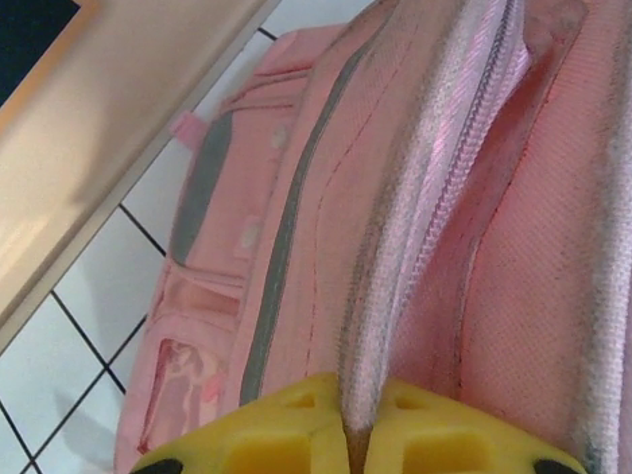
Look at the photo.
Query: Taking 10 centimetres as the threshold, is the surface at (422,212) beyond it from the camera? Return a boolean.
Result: false
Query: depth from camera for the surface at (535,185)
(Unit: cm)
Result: 9.0
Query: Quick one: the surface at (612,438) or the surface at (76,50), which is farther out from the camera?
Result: surface at (76,50)
